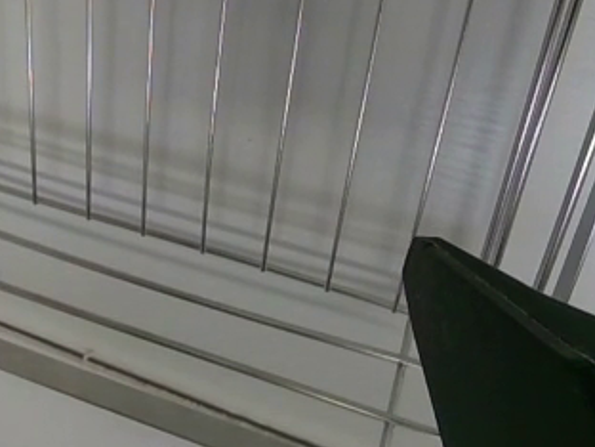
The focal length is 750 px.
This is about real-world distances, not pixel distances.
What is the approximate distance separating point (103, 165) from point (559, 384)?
0.299m

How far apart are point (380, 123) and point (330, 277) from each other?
0.078 m

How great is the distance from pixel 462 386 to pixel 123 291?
297 millimetres

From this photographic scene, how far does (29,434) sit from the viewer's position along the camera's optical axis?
1.574 ft

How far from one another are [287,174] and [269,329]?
0.287ft

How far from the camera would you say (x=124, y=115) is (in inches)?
13.52

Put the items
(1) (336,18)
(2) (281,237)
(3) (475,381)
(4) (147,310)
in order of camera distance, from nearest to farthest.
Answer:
(3) (475,381) < (1) (336,18) < (2) (281,237) < (4) (147,310)

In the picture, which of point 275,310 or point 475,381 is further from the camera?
point 275,310

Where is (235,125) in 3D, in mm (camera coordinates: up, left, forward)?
(44, 28, 331)

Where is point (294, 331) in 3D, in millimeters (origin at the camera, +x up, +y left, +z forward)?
(-51, 3, 374)

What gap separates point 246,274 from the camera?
0.368 meters

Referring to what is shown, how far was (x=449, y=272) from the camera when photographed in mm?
130

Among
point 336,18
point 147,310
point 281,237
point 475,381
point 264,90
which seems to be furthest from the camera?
point 147,310

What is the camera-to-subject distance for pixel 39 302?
416 millimetres

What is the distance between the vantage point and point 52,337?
434 mm

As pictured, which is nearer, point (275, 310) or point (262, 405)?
point (275, 310)

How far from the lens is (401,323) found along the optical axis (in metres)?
0.358

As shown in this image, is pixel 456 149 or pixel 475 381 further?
pixel 456 149

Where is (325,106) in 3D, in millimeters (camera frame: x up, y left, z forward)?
(49, -11, 315)

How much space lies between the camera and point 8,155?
0.376 m

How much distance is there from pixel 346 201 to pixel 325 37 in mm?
73

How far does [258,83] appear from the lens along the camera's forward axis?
1.042 ft

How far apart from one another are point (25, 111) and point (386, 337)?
8.11 inches
